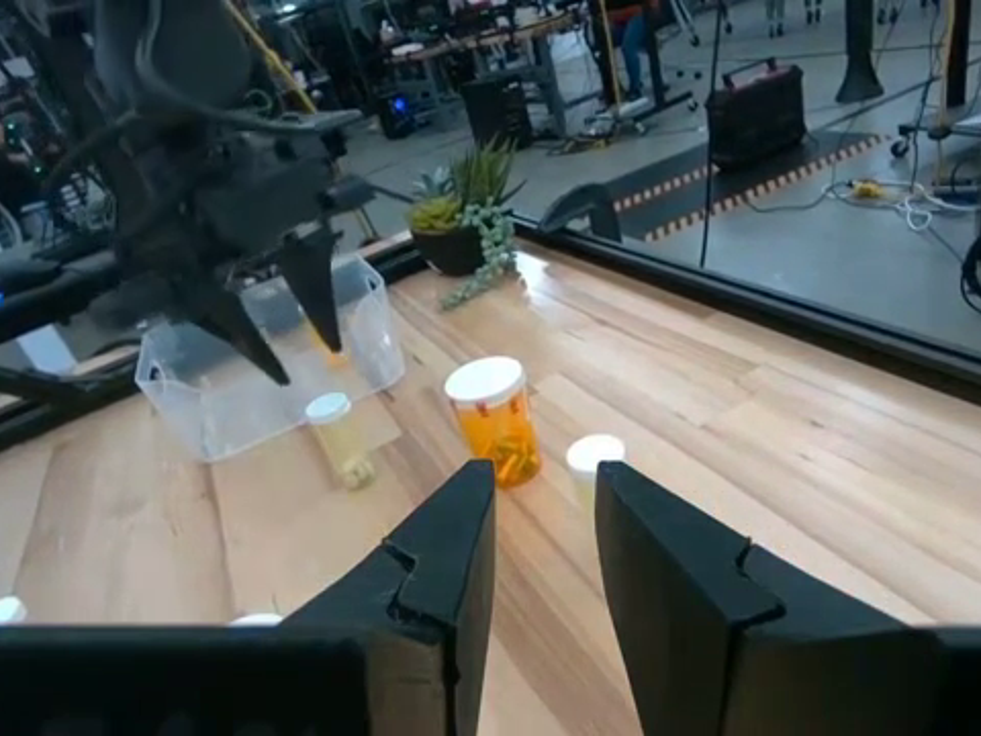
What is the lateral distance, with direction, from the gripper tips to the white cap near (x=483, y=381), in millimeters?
16 millimeters left, roughly.
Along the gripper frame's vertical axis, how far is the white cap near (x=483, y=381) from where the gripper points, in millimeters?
It's 81 millimeters down in the gripper's frame.
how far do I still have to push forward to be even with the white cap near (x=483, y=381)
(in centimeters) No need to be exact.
Still 26 centimeters.
